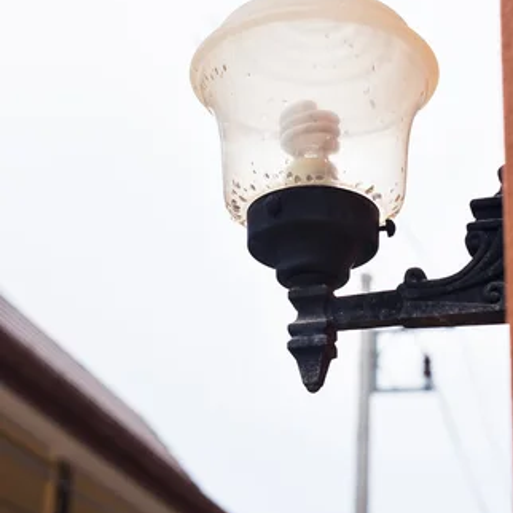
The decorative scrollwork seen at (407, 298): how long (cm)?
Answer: 22 cm.
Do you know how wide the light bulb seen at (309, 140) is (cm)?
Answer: 6 cm.
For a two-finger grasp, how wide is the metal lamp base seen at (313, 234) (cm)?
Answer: 13 cm.
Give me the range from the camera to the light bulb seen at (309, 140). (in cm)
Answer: 187 cm.
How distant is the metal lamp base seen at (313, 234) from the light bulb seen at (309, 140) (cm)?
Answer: 9 cm.
